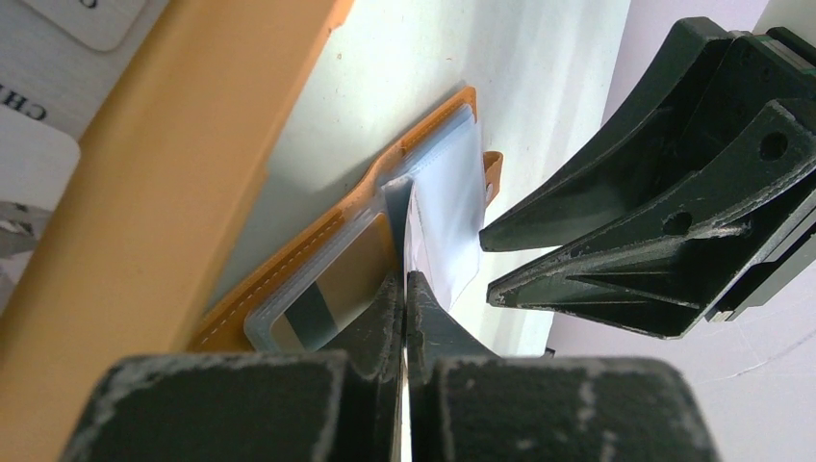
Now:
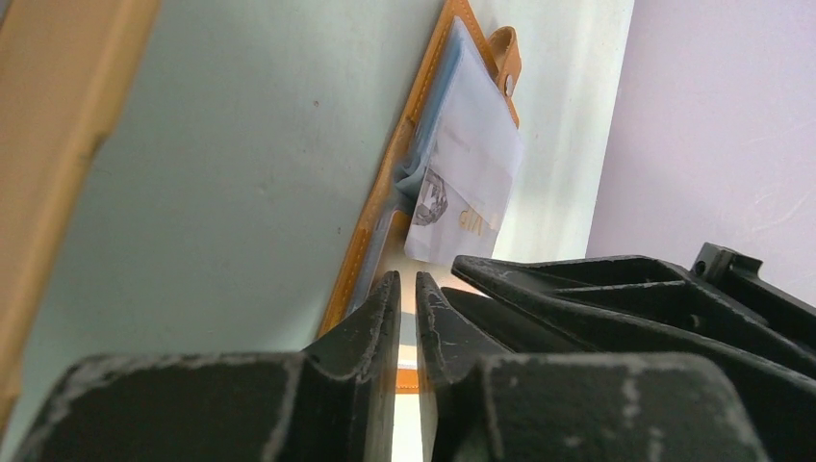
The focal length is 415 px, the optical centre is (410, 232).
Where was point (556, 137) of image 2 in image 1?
[545, 152]
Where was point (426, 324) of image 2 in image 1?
on the gripper
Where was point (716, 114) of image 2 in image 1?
hidden
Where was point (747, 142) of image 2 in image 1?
hidden
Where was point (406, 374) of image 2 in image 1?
hidden
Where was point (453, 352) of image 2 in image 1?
on the gripper
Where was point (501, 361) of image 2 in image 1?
on the gripper
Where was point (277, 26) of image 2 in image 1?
out of view
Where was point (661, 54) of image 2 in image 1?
hidden
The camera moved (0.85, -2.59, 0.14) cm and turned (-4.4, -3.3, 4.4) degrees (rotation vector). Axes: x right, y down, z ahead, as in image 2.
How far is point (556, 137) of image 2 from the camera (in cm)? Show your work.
Match in image 1: (545, 152)
Lens distortion: small
Without the rotation = (545, 152) rotated by (4.4, 3.3, -4.4) degrees = (567, 105)
Shift in y = 105 - 137 = -32 px
Pixels from centre = 105 - 232 = -127 px
Depth = (focal length * move down - pixels from centre * move ahead) / shift = (415 * (-2.59) - (-127) * 0.14) / (-32) = (-1074.85 - (-17.78)) / (-32) = -1057.07 / (-32) = 33.0 cm
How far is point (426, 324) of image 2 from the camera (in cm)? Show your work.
Match in image 1: it moves with the camera, so can't triangulate
Depth by eye: about 9.6 cm
